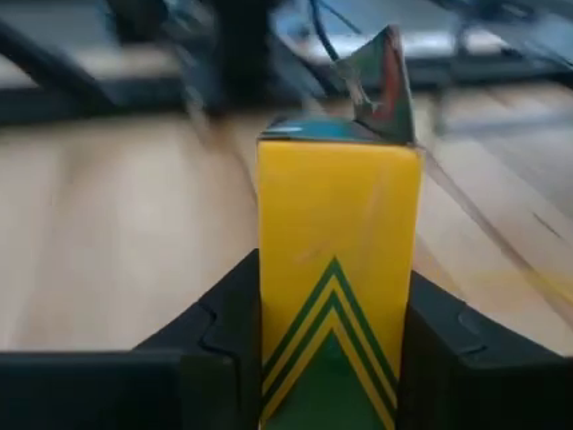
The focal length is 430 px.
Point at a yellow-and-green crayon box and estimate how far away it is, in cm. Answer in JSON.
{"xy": [338, 164], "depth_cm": 6.9}
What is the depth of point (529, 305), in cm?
23.4
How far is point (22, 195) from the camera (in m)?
0.304
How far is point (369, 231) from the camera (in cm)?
7.1
